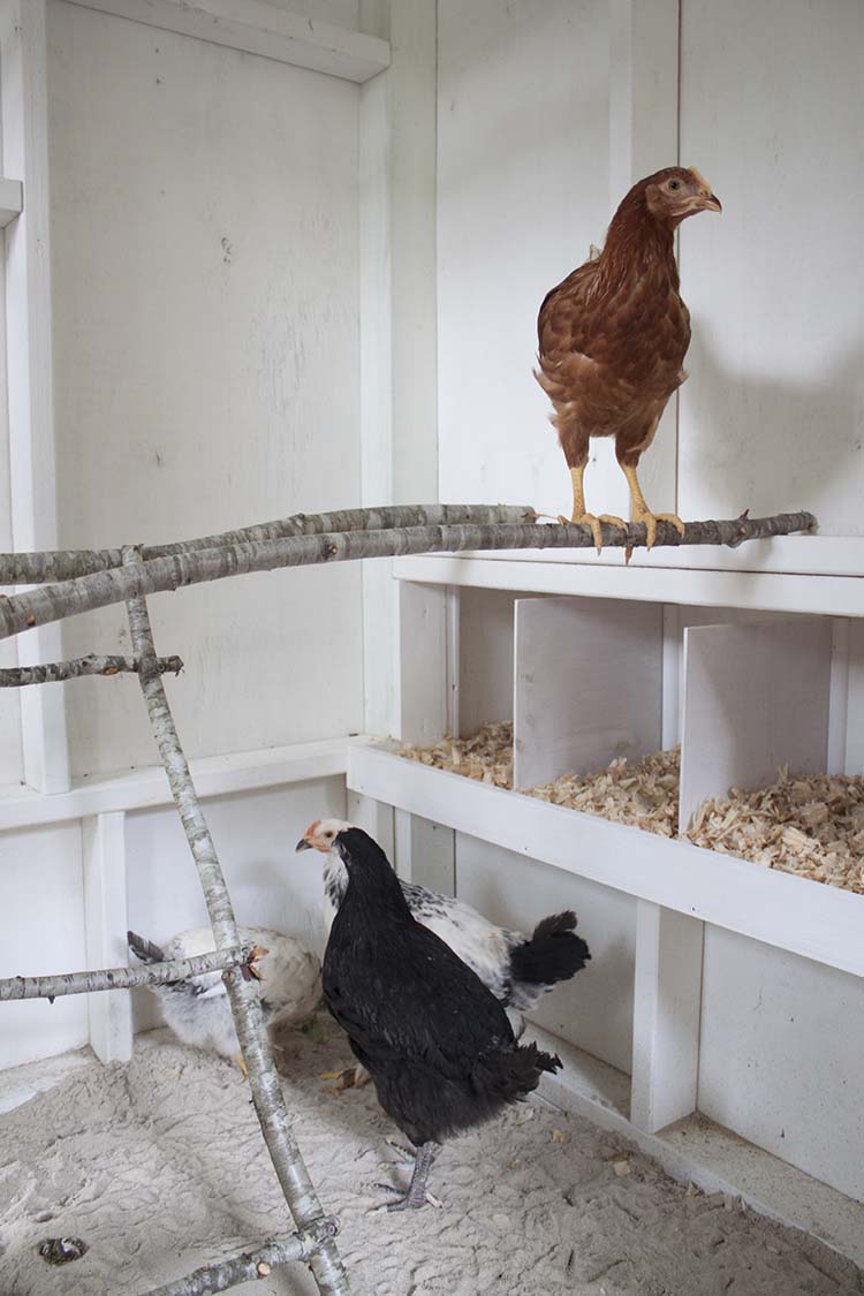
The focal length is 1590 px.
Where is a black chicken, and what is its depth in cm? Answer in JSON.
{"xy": [418, 1015], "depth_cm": 177.6}
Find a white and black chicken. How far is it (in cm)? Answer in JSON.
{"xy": [470, 931], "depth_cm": 198.9}
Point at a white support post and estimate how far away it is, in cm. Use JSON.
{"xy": [106, 931], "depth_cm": 212.4}
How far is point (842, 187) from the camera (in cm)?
174.6
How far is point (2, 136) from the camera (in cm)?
201.5
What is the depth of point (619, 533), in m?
1.64
